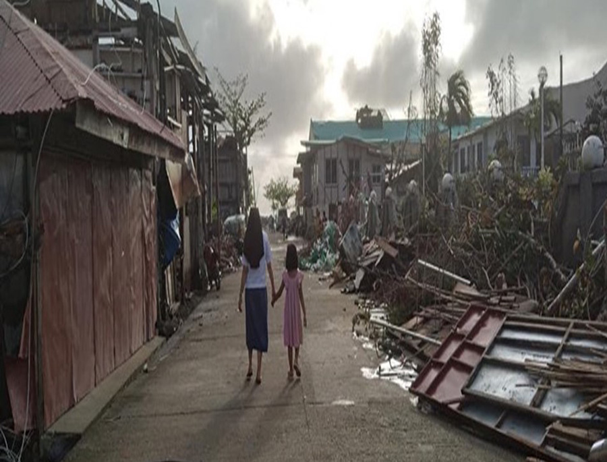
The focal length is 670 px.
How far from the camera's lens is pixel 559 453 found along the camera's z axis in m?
5.48

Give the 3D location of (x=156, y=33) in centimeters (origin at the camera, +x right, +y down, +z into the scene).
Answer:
(-263, -354, 1202)

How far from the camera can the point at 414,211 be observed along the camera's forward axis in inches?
792

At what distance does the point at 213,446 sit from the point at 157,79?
27.1ft

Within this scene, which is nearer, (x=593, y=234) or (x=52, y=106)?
(x=52, y=106)

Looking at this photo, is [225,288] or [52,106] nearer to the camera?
[52,106]

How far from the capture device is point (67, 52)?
9062 millimetres

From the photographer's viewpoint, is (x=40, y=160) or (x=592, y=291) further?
(x=592, y=291)

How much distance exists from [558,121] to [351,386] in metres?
17.0

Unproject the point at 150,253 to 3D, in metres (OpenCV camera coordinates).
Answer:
(-2.54, 0.38, 11.15)

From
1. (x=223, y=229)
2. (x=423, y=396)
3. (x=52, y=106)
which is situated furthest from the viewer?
(x=223, y=229)

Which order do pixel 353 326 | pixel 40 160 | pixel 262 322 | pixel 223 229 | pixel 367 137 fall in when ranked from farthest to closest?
pixel 367 137
pixel 223 229
pixel 353 326
pixel 262 322
pixel 40 160

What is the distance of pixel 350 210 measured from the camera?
27.0 m

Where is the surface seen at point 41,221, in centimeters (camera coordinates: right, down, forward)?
(-233, -8, 597)

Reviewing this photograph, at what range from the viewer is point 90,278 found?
7684 mm

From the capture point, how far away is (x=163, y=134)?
8891 mm

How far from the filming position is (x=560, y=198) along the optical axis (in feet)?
35.3

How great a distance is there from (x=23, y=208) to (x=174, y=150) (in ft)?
12.3

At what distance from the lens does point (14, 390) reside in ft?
18.5

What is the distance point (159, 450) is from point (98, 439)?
804 millimetres

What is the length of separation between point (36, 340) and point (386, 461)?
127 inches

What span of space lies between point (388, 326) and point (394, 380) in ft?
5.59

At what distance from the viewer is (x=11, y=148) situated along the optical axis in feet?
18.8
